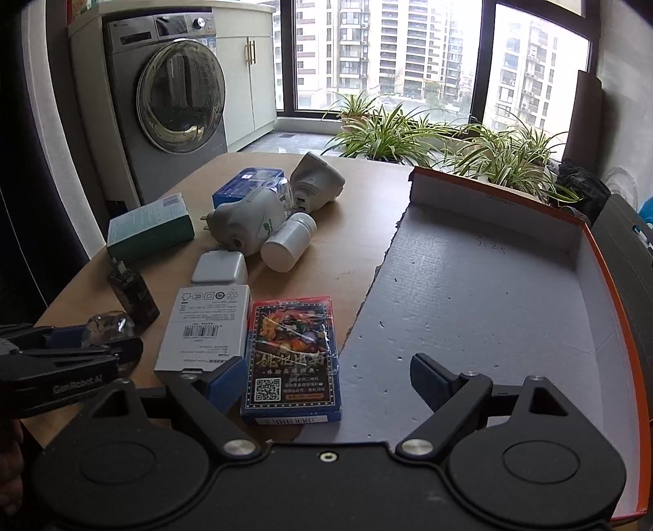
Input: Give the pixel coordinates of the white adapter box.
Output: (204, 327)
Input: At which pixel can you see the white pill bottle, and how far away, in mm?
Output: (288, 241), 255 mm
